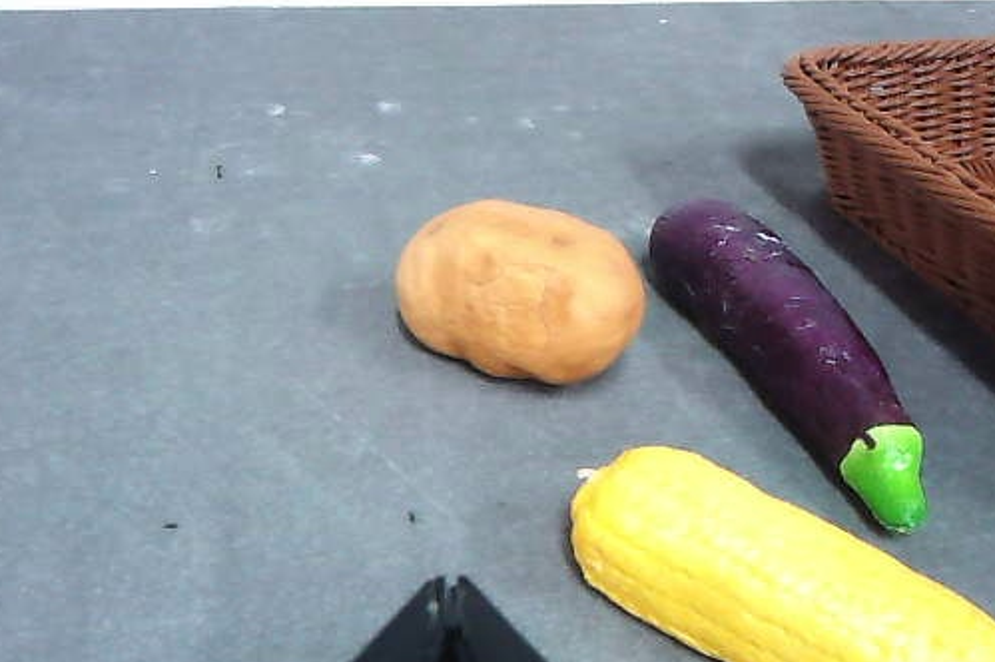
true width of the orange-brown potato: 6.0 cm
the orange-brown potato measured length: 9.1 cm
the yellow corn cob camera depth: 21.0 cm
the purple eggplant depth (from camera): 31.3 cm
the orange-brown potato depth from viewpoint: 30.0 cm
